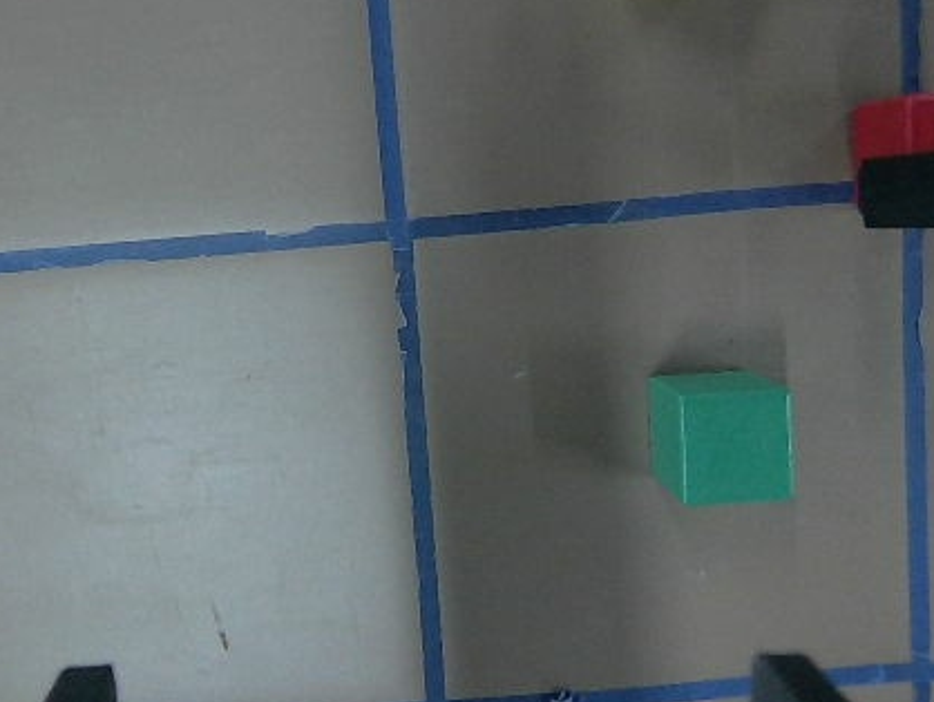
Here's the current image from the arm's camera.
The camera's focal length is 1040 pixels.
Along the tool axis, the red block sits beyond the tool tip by 0.29 metres.
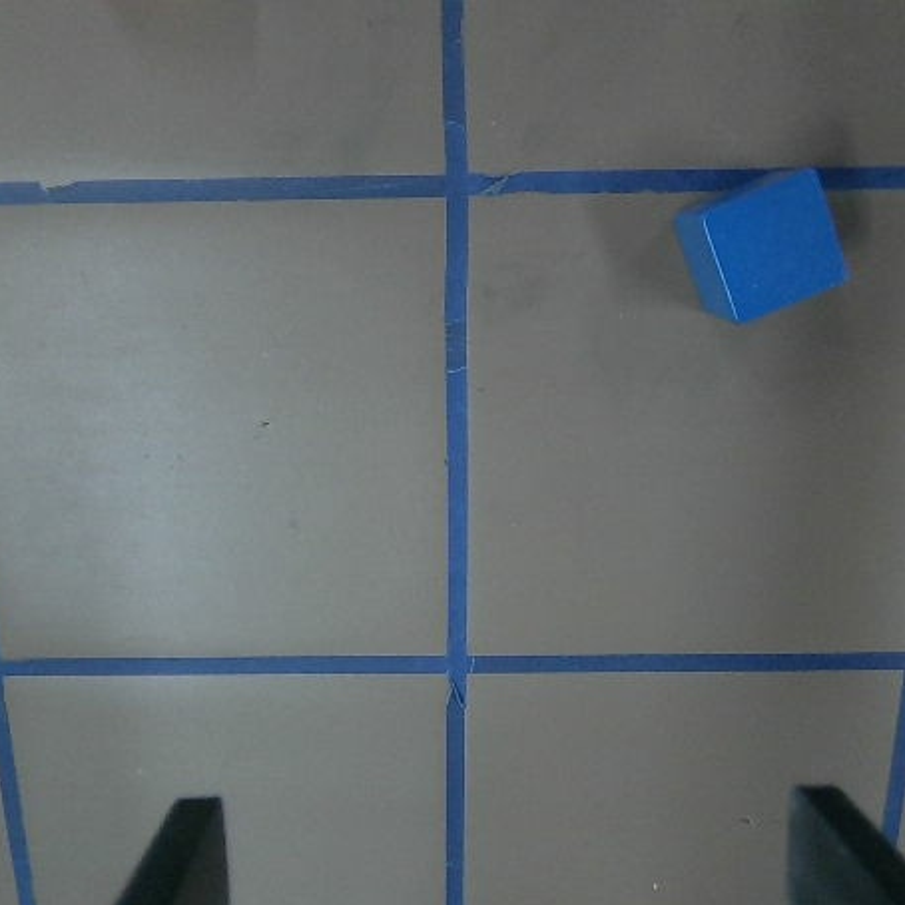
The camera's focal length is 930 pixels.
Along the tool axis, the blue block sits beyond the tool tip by 0.23 metres.
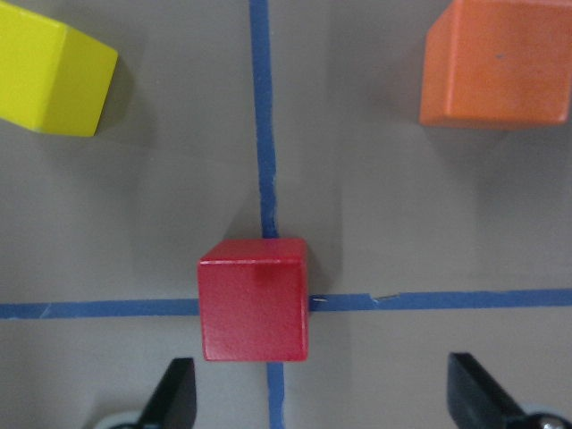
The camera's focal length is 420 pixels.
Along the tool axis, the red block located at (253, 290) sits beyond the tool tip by 0.03 metres.
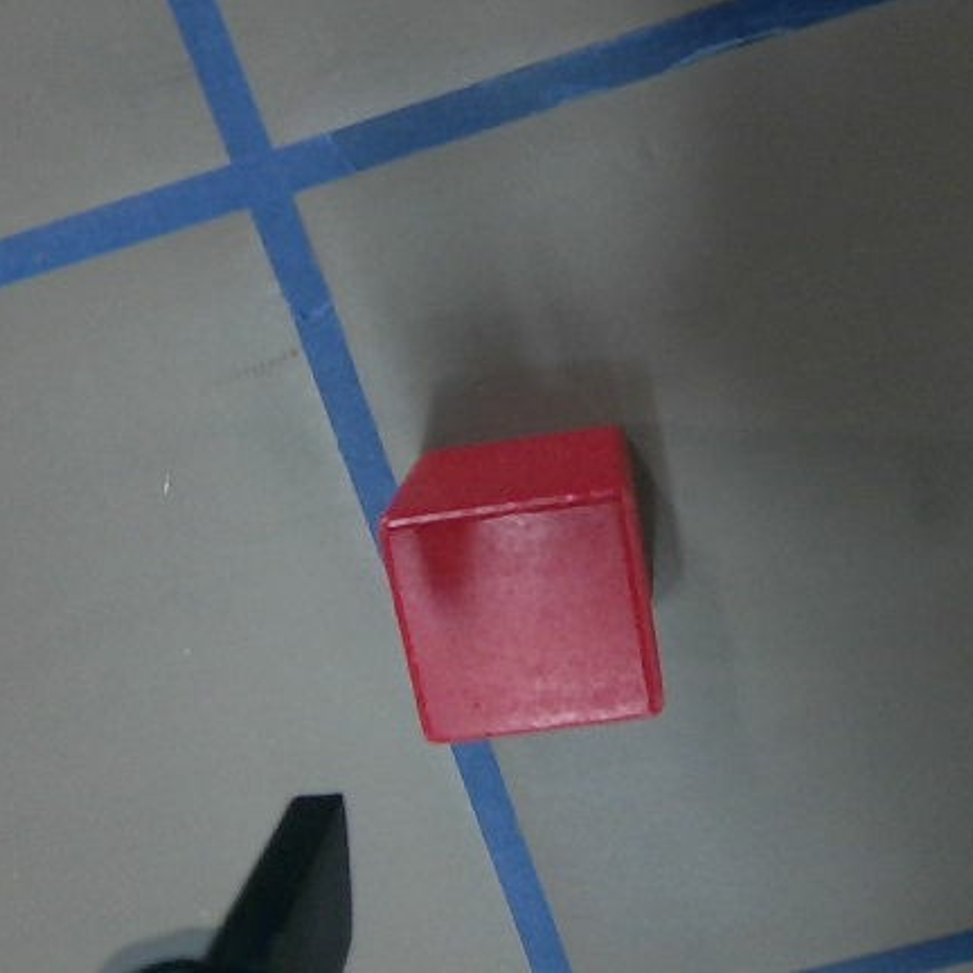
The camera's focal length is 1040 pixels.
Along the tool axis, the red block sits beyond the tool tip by 0.04 metres.
